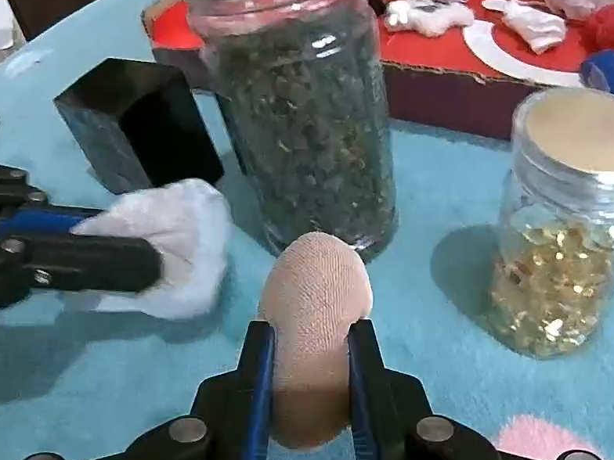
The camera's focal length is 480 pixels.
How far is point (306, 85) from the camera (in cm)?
13.4
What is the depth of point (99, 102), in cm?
20.1
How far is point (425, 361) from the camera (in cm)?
15.2
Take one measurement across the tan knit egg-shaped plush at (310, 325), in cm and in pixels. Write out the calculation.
True span ≈ 5.6 cm
Edge pixels: (288, 447), (328, 234)
Span in pixels = sqrt((328 - 288)^2 + (447 - 234)^2) = 217 px
